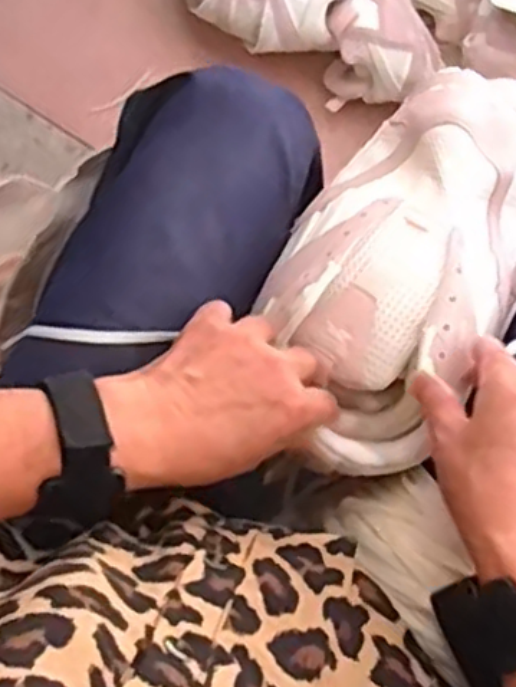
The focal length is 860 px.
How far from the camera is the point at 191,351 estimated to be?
16.75 inches

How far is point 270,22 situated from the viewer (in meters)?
0.88

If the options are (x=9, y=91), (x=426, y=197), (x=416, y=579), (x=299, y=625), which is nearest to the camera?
(x=299, y=625)

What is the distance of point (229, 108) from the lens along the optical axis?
1.611 ft

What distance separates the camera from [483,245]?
0.50m

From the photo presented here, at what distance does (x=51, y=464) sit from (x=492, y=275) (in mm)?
279

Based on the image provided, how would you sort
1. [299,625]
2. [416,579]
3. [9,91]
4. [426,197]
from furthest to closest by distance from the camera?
[9,91], [426,197], [416,579], [299,625]

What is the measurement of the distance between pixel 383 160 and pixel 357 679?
1.010 ft

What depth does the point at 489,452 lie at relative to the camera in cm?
39.0

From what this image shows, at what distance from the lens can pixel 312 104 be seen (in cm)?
95.4

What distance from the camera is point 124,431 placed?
38.7 cm

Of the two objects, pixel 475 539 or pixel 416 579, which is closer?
pixel 475 539

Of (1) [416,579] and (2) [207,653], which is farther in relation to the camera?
(1) [416,579]

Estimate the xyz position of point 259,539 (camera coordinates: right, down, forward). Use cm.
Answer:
(0.1, 9.3, 41.2)

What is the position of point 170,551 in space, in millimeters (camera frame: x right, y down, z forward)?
(-38, 92, 390)

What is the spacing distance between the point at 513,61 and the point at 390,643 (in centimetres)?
62.4

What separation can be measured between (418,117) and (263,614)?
0.31 metres

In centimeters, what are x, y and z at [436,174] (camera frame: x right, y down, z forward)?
(10.4, -9.9, 49.1)

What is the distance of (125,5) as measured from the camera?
1.01 meters

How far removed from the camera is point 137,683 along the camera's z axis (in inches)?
10.97

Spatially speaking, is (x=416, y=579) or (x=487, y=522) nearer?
(x=487, y=522)

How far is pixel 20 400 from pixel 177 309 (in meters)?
0.12

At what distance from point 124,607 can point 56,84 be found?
803 mm
